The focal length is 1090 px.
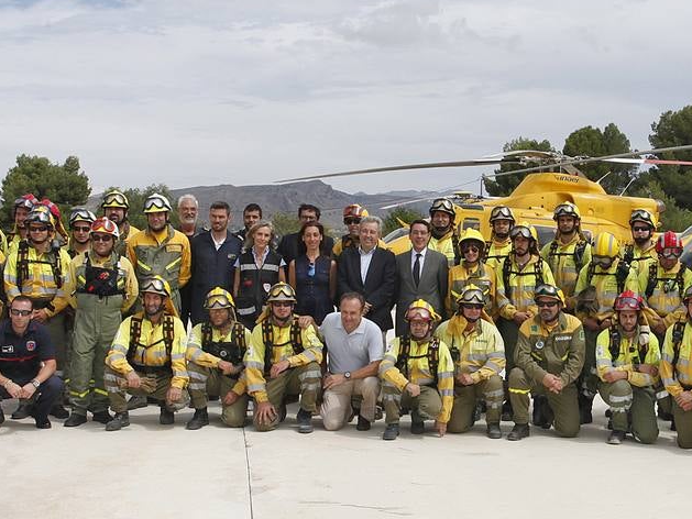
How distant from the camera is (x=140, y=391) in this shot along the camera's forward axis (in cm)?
841

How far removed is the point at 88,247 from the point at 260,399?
1.82 meters

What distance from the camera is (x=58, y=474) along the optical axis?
6809 millimetres

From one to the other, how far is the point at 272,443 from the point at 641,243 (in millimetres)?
3277

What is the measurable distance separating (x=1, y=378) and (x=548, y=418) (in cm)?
413

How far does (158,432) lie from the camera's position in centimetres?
827

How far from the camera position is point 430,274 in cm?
906

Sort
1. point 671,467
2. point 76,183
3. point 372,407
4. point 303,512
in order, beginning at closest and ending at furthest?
point 303,512 → point 671,467 → point 372,407 → point 76,183

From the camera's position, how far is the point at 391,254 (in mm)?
9323

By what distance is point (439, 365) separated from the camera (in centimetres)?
816

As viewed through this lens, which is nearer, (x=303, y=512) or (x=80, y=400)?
(x=303, y=512)

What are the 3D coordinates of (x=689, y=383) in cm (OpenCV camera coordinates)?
(249, 91, 776)

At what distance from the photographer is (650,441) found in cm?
800

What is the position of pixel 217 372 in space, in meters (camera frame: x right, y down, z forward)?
(-0.97, 0.85, 8.56)

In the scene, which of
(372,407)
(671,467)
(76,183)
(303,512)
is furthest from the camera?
(76,183)

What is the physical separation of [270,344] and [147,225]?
163cm

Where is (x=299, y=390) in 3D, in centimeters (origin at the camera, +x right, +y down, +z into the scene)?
(-34, 101, 855)

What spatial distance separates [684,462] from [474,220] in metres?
6.90

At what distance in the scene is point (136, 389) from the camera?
8.36 meters

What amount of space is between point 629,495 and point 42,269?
4834mm

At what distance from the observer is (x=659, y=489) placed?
21.0 ft

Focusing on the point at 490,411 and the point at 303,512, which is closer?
the point at 303,512

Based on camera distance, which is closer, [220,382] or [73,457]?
[73,457]
